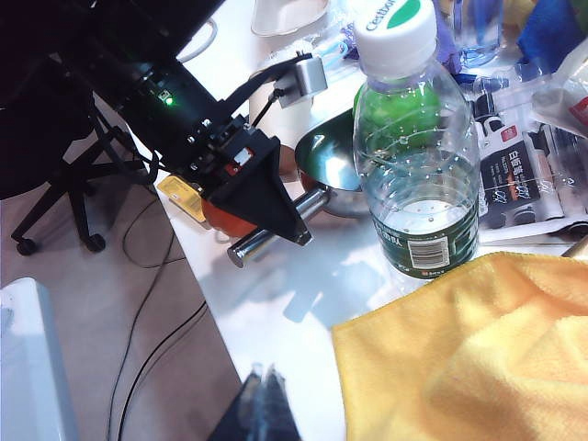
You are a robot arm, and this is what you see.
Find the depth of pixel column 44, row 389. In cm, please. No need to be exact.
It's roughly 35 centimeters from the lens.
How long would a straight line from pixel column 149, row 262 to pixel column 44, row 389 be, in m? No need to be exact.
approx 1.26 meters
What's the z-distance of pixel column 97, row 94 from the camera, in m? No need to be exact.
Pixel column 97, row 94 sits about 0.27 meters away.
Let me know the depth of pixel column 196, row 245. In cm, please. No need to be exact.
44 centimeters from the camera.
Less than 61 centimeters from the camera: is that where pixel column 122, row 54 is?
Yes
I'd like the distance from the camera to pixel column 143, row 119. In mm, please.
That's 269 millimeters.
